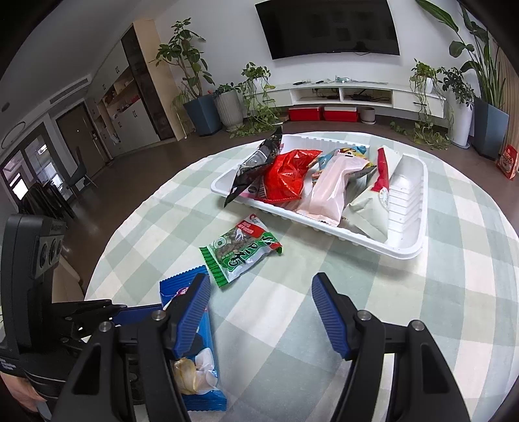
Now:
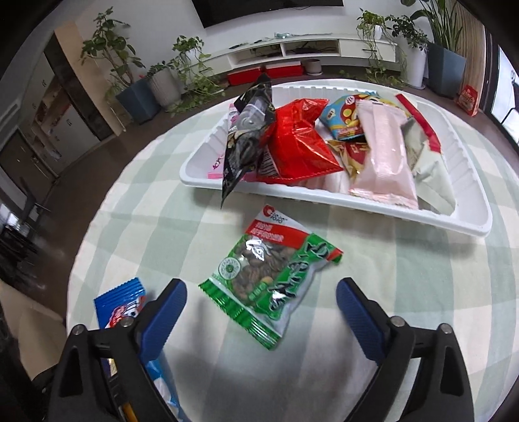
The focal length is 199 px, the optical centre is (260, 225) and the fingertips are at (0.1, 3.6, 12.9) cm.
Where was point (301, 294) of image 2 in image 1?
[251, 264]
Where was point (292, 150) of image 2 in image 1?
[275, 183]
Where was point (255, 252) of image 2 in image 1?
[236, 237]
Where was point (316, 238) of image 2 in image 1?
[269, 234]
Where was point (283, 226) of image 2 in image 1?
[255, 225]
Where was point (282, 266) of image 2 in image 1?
[245, 245]
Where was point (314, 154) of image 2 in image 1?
[285, 187]
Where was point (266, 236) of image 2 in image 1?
[245, 229]
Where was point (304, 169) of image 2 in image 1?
[279, 195]
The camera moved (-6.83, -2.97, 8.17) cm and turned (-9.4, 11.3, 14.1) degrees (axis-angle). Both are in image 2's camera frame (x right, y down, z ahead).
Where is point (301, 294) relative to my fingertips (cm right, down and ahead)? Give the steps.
Same point in image 1: (251, 264)
Lens distortion: small
Corrected for the turn = (251, 264) rotated by (9.4, -11.3, -14.1) degrees = (218, 237)
Disparity in x = 218 − 301 = -83 px
Pixels from centre = 218 − 260 = -42 px
Depth = (focal length × move right − pixels from centre × move ahead) ÷ disparity = (199 × (-6.83) − (-42) × 8.17) ÷ (-83) = (-1359.17 − (-343.14)) ÷ (-83) = -1016.03 ÷ (-83) = 12.2 cm
Right of the camera ≈ 2.7 cm
Down from the camera ≈ 4.6 cm
From the fingertips = (right, down, depth) − fingertips = (2.7, 4.6, 12.2) − (0.1, 3.6, 12.9) = (2.6, 1.0, -0.7) cm
Between the fingers? maybe
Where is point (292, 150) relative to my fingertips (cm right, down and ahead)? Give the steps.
Same point in image 1: (275, 183)
Lens distortion: small
Corrected for the turn = (275, 183) rotated by (9.4, -11.3, -14.1) degrees = (220, 149)
Disparity in x = 220 − 292 = -72 px
Pixels from centre = 220 − 260 = -40 px
Depth = (focal length × move right − pixels from centre × move ahead) ÷ disparity = (199 × (-6.83) − (-40) × 8.17) ÷ (-72) = (-1359.17 − (-326.8)) ÷ (-72) = -1032.37 ÷ (-72) = 14.3 cm
Right of the camera ≈ 2.4 cm
Down from the camera ≈ -5.7 cm
From the fingertips = (right, down, depth) − fingertips = (2.4, -5.7, 14.3) − (0.1, 3.6, 12.9) = (2.3, -9.3, 1.4) cm
Between the fingers? no
